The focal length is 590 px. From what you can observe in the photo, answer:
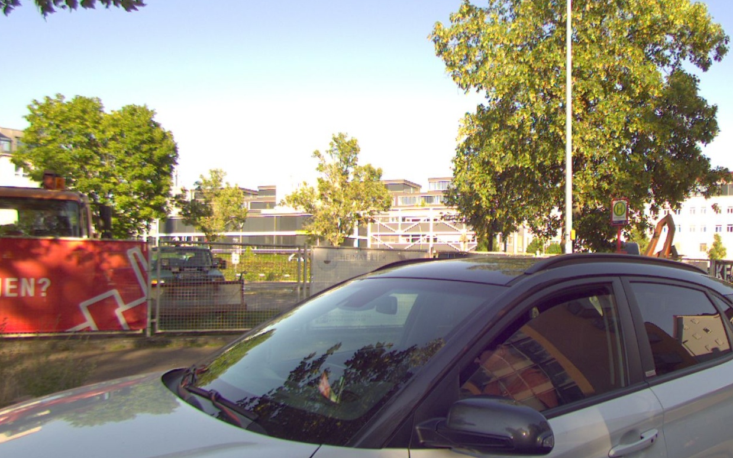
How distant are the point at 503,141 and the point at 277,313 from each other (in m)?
14.0

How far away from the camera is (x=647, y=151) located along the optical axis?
17268 mm

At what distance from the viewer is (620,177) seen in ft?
47.2

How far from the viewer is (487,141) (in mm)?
17208

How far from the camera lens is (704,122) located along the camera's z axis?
14528mm

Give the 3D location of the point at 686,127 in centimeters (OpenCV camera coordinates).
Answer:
(866, -265, 1510)

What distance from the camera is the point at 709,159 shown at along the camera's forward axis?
15703mm

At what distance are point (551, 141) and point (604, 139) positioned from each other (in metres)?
1.80

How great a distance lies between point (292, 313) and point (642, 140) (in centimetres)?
1866

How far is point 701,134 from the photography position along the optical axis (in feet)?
47.3

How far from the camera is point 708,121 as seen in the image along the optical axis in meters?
14.6

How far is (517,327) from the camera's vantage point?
11.9 feet

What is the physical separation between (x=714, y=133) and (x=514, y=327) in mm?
13972

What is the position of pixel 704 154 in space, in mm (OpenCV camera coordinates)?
(9646, -2054, 15831)

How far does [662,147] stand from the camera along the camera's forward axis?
17.1 m

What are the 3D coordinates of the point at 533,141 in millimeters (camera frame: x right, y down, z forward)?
(4781, -2381, 16279)
